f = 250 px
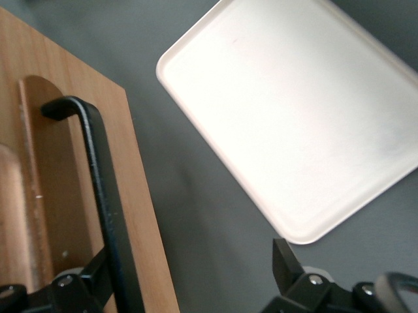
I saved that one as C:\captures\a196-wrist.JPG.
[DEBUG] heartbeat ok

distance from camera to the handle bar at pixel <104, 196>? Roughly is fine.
about 128 millimeters
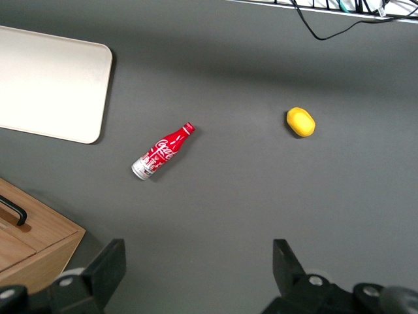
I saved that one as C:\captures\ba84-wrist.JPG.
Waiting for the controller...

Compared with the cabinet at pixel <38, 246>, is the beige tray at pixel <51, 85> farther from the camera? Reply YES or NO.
YES
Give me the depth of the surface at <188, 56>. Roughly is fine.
about 673 millimeters
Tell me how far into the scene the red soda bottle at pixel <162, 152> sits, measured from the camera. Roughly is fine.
about 638 millimeters
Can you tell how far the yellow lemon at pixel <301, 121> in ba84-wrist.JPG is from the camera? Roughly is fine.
about 640 millimeters
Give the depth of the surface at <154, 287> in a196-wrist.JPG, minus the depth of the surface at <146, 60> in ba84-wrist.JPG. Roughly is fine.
-468 millimeters
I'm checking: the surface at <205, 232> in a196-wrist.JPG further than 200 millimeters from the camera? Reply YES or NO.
YES
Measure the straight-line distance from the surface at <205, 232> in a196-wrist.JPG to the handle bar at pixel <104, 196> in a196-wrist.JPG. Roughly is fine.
about 286 millimeters
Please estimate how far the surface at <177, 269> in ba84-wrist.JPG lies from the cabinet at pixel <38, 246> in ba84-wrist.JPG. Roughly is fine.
about 343 millimeters
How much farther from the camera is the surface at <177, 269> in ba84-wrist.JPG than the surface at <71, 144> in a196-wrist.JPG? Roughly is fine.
523 millimeters
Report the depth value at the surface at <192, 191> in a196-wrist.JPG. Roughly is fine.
about 406 millimeters
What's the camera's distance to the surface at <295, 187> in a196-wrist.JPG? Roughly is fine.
about 362 millimeters
